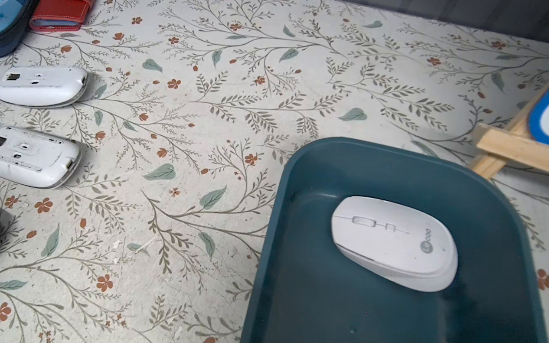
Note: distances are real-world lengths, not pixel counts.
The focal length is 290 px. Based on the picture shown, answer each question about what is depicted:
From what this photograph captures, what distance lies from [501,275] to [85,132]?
392 millimetres

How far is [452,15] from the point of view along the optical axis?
1.588ft

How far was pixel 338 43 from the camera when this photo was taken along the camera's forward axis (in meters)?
0.436

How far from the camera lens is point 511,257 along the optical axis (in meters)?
0.227

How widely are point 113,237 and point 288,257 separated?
6.43 inches

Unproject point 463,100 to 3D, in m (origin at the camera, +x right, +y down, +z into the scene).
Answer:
(0.212, -0.073, 0.401)

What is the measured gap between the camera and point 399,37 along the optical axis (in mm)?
455

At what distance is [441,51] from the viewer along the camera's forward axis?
44.5 cm

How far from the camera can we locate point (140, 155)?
0.985 ft

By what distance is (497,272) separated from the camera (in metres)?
0.232

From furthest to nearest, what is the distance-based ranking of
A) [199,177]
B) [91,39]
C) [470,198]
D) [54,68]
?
[91,39] → [54,68] → [199,177] → [470,198]

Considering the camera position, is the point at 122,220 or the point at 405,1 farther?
the point at 405,1

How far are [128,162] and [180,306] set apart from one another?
0.155 m

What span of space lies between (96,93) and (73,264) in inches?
8.19

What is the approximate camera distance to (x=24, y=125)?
29.9cm

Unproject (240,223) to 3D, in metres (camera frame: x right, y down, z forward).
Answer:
(-0.034, 0.047, 0.275)

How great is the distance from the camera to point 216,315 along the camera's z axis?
0.229 m

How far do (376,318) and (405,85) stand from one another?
270 mm

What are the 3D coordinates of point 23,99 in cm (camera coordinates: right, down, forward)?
(-29.2, -7.9, 29.4)

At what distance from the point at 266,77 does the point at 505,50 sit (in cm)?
30.9

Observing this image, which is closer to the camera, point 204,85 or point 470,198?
point 470,198

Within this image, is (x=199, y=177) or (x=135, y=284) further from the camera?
(x=199, y=177)

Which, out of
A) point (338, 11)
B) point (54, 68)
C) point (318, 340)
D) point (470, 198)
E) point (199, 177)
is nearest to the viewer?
point (318, 340)
